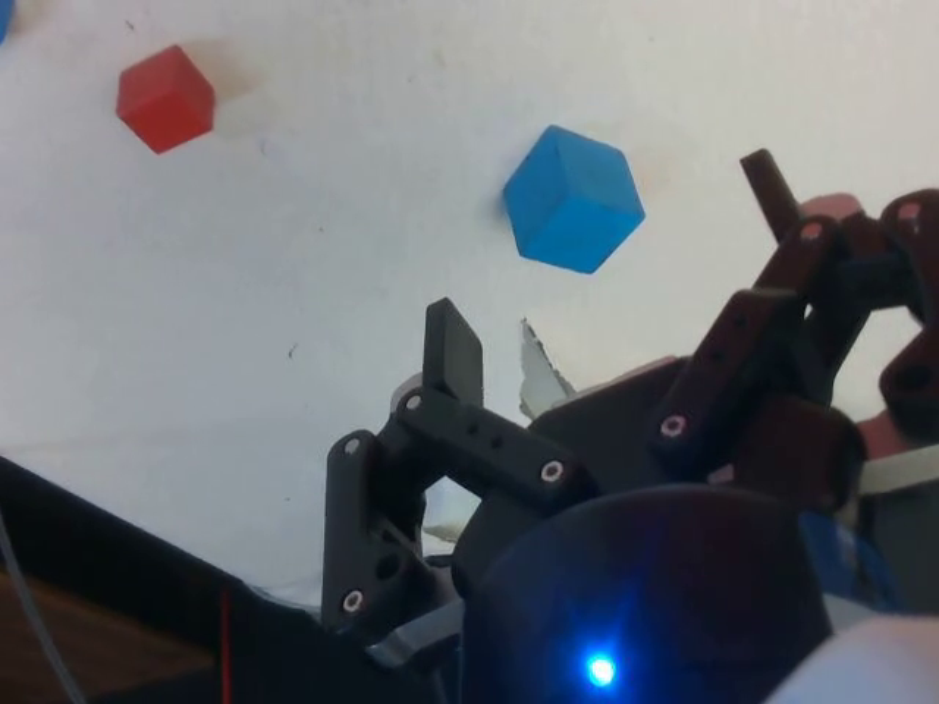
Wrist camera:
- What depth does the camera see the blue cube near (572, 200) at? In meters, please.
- Approximately 0.44 m
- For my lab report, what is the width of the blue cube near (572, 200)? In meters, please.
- Approximately 0.07 m
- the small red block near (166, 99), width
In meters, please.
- Approximately 0.04 m
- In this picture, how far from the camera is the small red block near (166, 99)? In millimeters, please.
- Approximately 379 mm
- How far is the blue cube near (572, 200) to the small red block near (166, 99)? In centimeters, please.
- Approximately 19 cm
